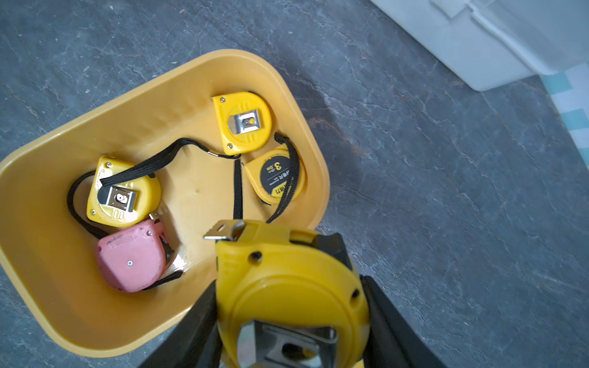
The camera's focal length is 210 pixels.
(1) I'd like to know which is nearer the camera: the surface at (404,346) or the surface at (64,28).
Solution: The surface at (404,346).
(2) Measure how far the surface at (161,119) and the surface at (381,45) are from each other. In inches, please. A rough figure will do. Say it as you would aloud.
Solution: Eleven inches.
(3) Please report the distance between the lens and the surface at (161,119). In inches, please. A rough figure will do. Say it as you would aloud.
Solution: Eight inches.
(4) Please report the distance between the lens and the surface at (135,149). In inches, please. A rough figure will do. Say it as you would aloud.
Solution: Nine inches.
